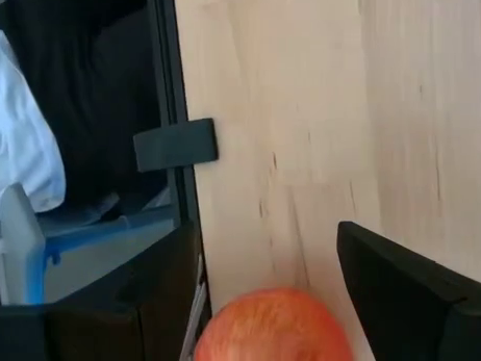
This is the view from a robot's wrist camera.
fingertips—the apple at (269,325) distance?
About 5.1 centimetres.
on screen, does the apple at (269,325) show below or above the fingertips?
Below.
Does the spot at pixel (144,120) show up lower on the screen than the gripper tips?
No.
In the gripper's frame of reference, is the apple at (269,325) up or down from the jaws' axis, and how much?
Down 5.0 centimetres.
